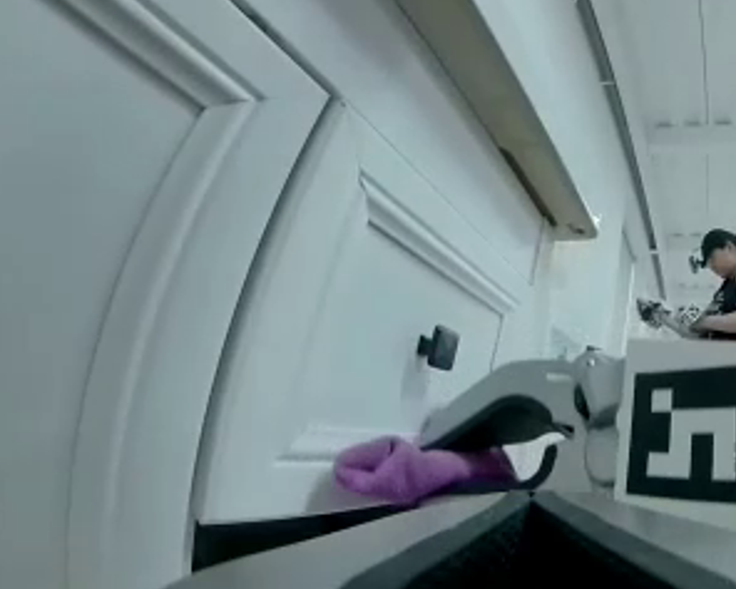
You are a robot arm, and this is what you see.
From the camera, how far is the cloth @ [401, 470], in centimeters? Answer in a sentence. I'd estimate 18.9cm.
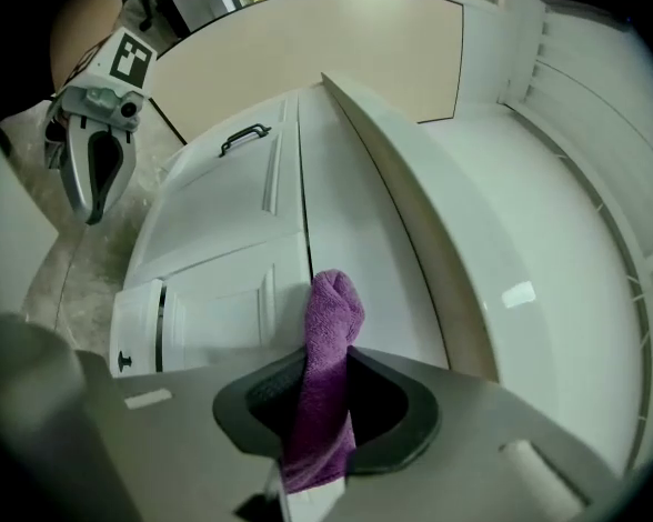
From the camera, how far is the point at [197, 297], in centimeters? Answer in a sentence. I'd estimate 17.5cm.
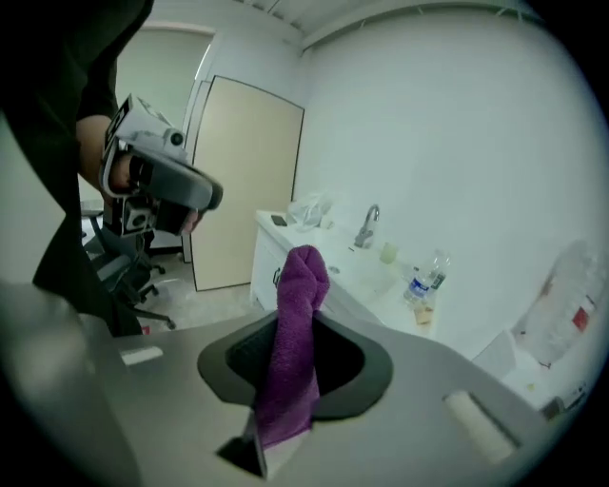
From the camera, how far is the purple cloth @ [297, 334], in centimeters? Answer in a sentence. I'd estimate 8.3cm.
